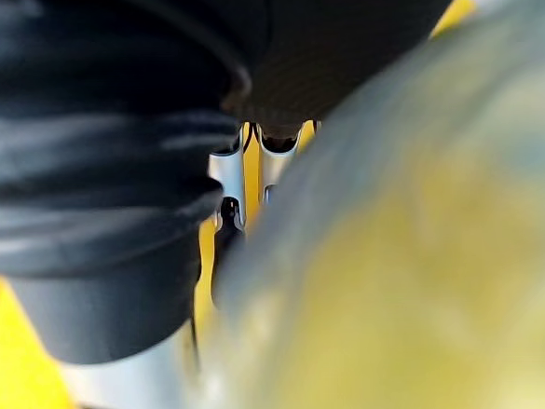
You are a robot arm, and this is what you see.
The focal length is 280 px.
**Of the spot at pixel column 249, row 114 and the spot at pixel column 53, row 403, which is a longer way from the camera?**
the spot at pixel column 53, row 403

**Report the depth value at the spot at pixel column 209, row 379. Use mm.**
~85mm

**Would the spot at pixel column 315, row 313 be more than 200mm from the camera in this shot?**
no

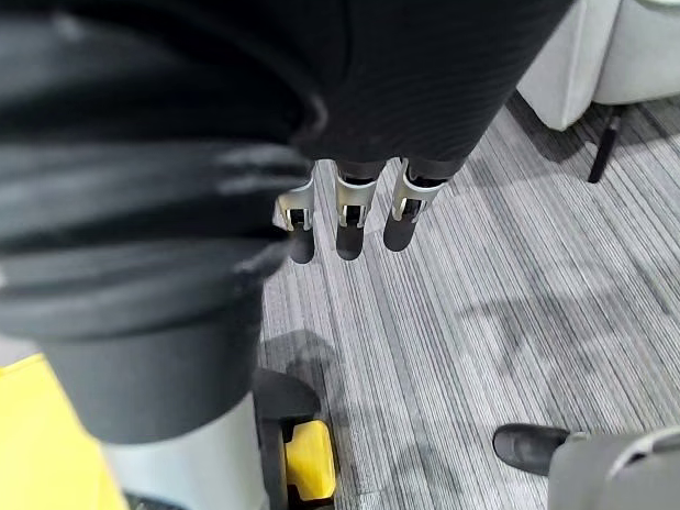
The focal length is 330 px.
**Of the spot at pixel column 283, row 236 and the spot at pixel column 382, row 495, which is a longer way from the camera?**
the spot at pixel column 382, row 495

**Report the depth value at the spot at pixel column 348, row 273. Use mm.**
~704mm

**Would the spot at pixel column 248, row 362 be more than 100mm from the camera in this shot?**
no

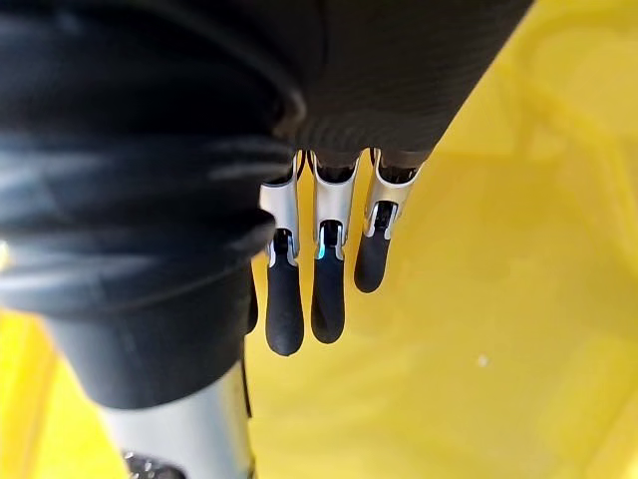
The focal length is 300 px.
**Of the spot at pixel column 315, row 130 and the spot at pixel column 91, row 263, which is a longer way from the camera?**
the spot at pixel column 315, row 130

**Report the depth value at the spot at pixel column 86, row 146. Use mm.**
~42mm

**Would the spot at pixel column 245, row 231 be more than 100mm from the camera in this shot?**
no

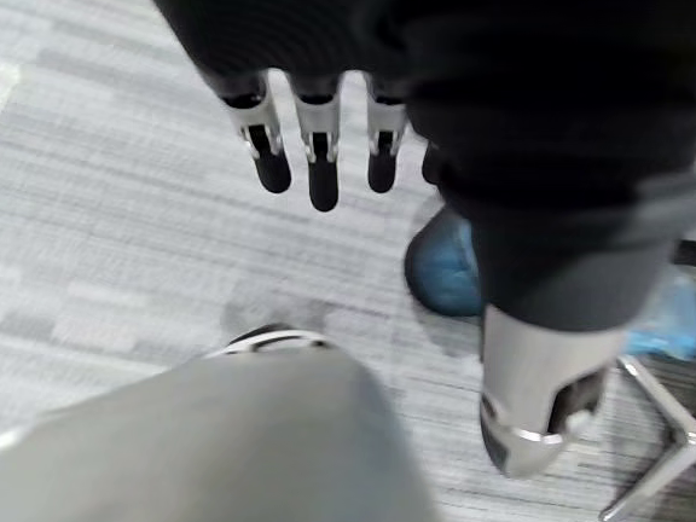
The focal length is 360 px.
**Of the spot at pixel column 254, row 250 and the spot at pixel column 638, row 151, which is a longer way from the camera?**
the spot at pixel column 254, row 250

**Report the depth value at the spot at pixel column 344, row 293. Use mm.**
~598mm

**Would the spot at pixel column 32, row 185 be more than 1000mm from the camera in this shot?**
no

